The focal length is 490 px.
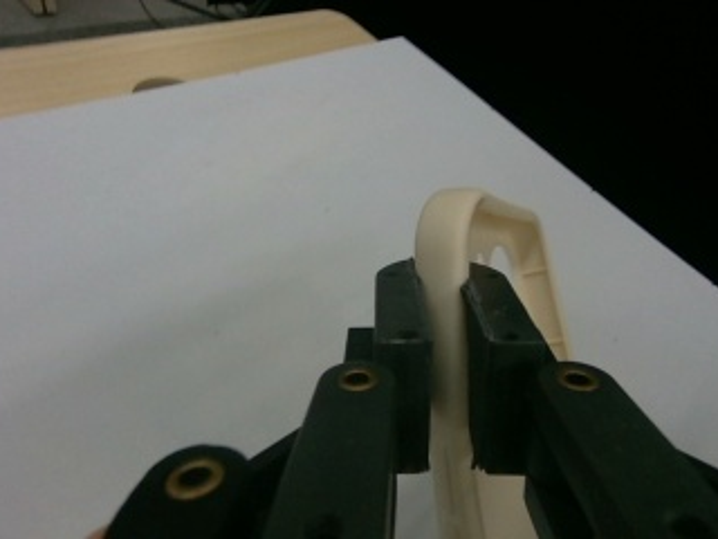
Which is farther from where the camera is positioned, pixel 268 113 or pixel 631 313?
pixel 268 113

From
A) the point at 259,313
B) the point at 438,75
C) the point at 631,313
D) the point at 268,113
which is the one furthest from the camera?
the point at 438,75

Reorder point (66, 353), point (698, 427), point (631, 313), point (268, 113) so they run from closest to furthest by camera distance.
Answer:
point (66, 353) < point (698, 427) < point (631, 313) < point (268, 113)

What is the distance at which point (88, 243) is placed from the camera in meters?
0.265

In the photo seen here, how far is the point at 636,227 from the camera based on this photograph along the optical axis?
0.392 meters

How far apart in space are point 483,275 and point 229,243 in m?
0.210

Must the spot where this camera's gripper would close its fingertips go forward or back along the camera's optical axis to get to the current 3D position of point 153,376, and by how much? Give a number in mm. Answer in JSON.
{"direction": "forward", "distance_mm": 118}

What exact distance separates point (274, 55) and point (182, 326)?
1.003 ft

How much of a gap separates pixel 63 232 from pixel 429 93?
31.4 cm

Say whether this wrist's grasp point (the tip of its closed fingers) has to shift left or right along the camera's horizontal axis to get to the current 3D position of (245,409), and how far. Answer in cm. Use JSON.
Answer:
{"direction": "left", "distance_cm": 7.1}

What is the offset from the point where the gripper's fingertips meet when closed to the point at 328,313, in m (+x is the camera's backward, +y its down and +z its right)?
(-0.162, 0.017, -0.035)

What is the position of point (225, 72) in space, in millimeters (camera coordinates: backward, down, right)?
(-418, -165, -111)

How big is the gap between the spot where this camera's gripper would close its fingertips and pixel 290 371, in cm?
15.2

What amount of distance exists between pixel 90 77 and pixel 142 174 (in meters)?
0.128

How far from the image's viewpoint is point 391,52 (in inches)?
18.43

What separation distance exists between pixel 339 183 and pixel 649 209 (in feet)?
2.043

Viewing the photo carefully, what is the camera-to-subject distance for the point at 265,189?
1.049 ft

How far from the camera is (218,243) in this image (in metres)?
0.285

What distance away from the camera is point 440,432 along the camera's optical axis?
0.098m

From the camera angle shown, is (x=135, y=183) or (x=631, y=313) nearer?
(x=135, y=183)

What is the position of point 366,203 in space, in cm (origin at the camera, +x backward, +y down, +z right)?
(-33.5, -4.5, 0.6)

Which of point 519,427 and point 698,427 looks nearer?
point 519,427

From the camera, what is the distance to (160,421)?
0.220m

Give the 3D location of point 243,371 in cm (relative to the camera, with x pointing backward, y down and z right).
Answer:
(-24.3, 5.0, -5.6)

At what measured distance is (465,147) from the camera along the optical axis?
40.4cm

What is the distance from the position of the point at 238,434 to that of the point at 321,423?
178mm

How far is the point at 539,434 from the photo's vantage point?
71 mm
